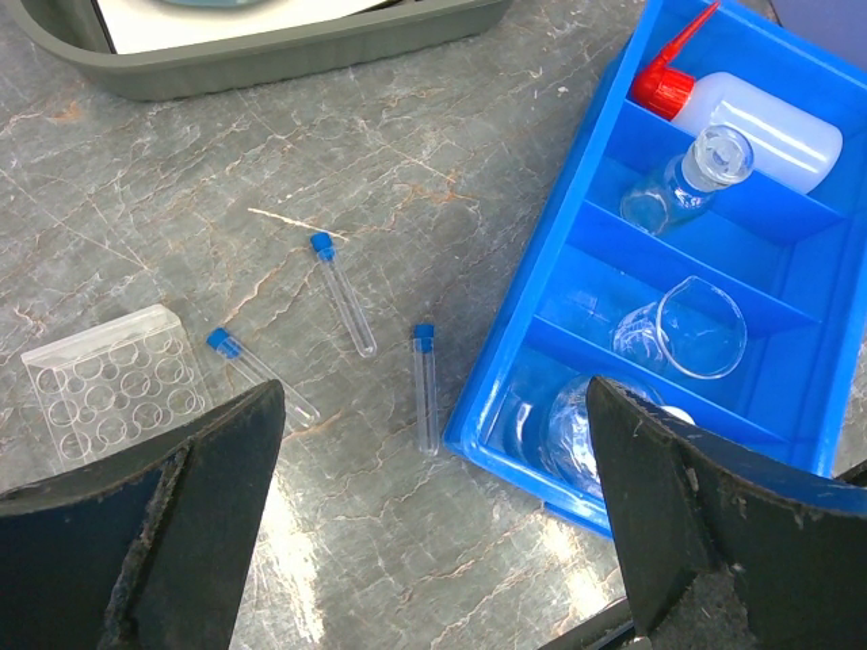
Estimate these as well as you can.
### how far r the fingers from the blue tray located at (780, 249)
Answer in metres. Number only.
0.378

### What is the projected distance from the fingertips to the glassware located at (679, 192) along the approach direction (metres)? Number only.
0.203

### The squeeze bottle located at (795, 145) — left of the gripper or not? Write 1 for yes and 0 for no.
0

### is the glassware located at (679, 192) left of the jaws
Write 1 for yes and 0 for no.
0

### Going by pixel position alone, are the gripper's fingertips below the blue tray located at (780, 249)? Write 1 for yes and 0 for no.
1

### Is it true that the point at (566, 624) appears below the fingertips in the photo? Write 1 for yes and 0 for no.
1

